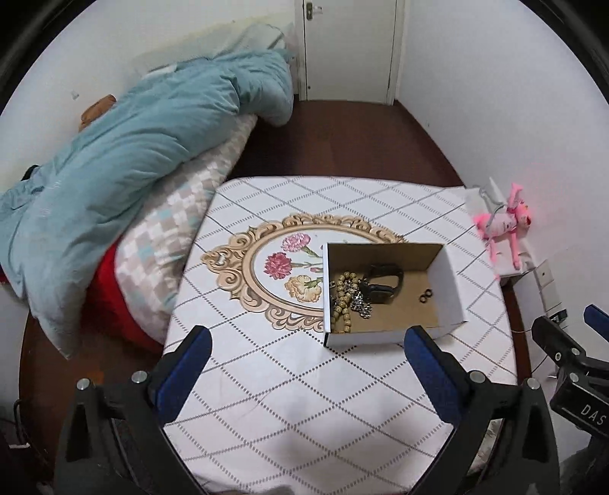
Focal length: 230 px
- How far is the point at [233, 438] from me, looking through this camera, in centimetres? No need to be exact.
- It's roughly 22 cm from the lens.
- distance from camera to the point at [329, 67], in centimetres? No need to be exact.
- The camera is 159 cm from the point at [329, 67].
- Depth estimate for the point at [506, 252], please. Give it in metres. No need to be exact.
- Approximately 0.66 m.
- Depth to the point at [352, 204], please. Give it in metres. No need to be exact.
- The depth is 0.44 m.
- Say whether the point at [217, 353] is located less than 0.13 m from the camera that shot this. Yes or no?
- no
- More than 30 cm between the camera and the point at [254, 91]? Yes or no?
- yes
